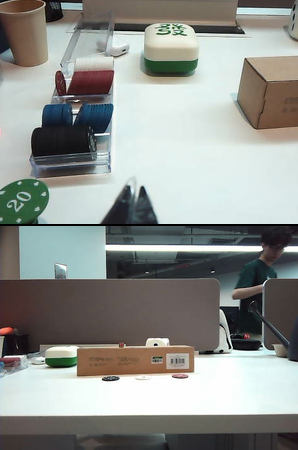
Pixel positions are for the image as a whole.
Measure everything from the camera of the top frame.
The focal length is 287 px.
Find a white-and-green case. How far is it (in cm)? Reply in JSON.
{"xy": [171, 47], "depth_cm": 43.5}
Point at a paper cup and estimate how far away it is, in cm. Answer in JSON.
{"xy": [22, 30], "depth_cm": 44.0}
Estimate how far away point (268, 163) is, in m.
0.31
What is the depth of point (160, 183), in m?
0.28
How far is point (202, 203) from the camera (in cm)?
26.4
